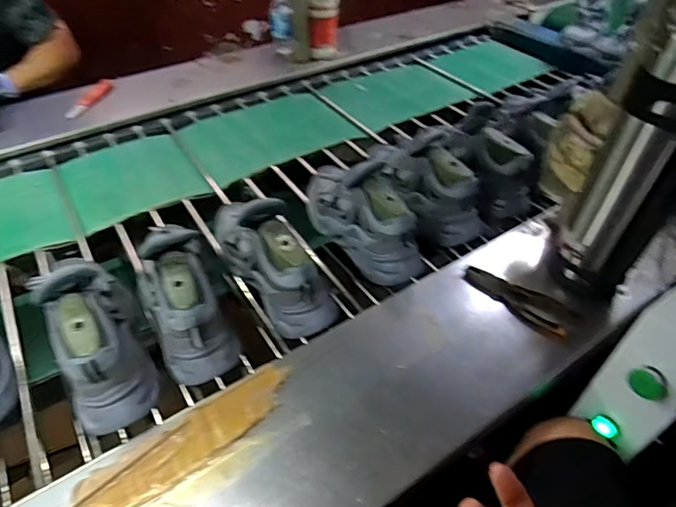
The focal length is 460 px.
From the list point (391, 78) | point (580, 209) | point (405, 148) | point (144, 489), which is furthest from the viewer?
point (391, 78)

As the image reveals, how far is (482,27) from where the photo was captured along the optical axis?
166.2cm

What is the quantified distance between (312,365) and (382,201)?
0.28 metres

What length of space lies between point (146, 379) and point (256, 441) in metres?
0.18

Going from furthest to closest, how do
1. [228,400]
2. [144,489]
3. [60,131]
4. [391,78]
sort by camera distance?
1. [391,78]
2. [60,131]
3. [228,400]
4. [144,489]

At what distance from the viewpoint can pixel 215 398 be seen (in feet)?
1.99

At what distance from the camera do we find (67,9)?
220.9 centimetres

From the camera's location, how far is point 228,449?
56.0cm

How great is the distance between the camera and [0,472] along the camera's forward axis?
0.87 meters

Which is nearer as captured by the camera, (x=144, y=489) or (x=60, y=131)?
(x=144, y=489)

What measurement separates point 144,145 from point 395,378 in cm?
82.7

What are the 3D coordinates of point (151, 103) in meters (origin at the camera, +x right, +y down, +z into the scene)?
(-0.488, -0.393, 1.207)

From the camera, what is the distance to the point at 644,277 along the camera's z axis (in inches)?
30.61

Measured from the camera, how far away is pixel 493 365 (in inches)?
26.73

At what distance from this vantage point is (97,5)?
88.16 inches

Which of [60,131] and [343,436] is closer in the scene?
[343,436]

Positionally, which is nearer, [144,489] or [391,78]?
[144,489]

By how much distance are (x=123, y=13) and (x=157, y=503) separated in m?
2.47

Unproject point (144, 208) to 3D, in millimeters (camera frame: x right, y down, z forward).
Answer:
(-392, -90, 935)

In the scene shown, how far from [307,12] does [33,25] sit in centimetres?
77.0

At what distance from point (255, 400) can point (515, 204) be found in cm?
63.0

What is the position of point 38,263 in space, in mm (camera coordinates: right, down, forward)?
(-557, 19, 858)

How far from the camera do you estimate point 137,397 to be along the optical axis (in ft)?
1.99
